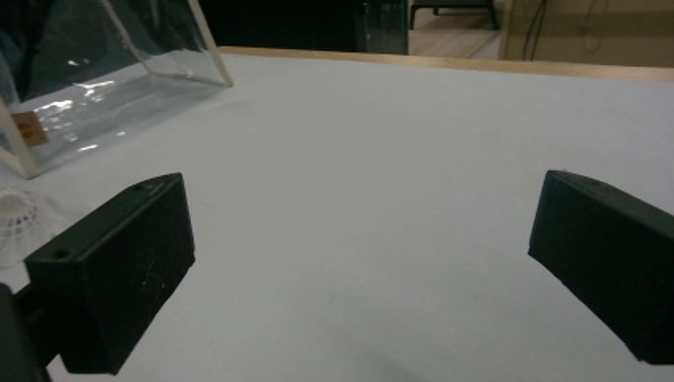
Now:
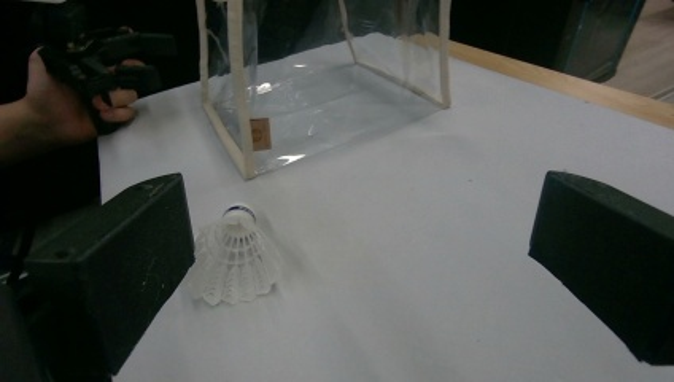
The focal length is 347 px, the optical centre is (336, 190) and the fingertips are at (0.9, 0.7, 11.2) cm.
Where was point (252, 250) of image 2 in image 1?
[32, 223]
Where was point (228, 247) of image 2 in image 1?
[3, 227]
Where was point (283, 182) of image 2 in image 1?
[73, 171]
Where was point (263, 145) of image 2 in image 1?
[38, 140]
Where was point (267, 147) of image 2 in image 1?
[44, 141]
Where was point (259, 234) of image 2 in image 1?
[42, 210]
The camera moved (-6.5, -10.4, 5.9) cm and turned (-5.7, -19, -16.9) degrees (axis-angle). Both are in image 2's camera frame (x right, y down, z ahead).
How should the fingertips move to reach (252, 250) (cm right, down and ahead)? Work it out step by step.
Match in image 1: (32, 223)
Lens distortion: small
Corrected for the turn = (32, 223) rotated by (5.7, 19, 16.9) degrees = (199, 127)
Shift in y = 127 − 250 = -123 px
Pixels from centre = 127 − 190 = -63 px
Depth = (focal length × move down − pixels from centre × move ahead) / shift = (347 × (-10.4) − (-63) × 5.9) / (-123) = (-3608.8 − (-371.7)) / (-123) = -3237.1 / (-123) = 26.3 cm
Right of the camera = (x − centre x) × depth / focal length = (252 − 336) × 26.3 / 347 = -6.4 cm
Down from the camera = (y − centre y) × depth / focal length = (250 − 190) × 26.3 / 347 = 4.5 cm
Offset = (right, down, depth) − fingertips = (-6.4, 4.5, 26.3) − (0.9, 0.7, 11.2) = (-7.3, 3.8, 15.1) cm
Would closing now pinch that exact spot? no
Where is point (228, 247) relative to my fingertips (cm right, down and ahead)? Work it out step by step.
Match in image 1: (3, 227)
Lens distortion: small
Corrected for the turn = (3, 227) rotated by (5.7, 19, 16.9) degrees = (180, 125)
Shift in y = 125 − 247 = -122 px
Pixels from centre = 125 − 190 = -65 px
Depth = (focal length × move down − pixels from centre × move ahead) / shift = (347 × (-10.4) − (-65) × 5.9) / (-122) = (-3608.8 − (-383.5)) / (-122) = -3225.3 / (-122) = 26.4 cm
Right of the camera = (x − centre x) × depth / focal length = (228 − 336) × 26.4 / 347 = -8.2 cm
Down from the camera = (y − centre y) × depth / focal length = (247 − 190) × 26.4 / 347 = 4.3 cm
Offset = (right, down, depth) − fingertips = (-8.2, 4.3, 26.4) − (0.9, 0.7, 11.2) = (-9.1, 3.6, 15.2) cm
Would closing now pinch that exact spot? no
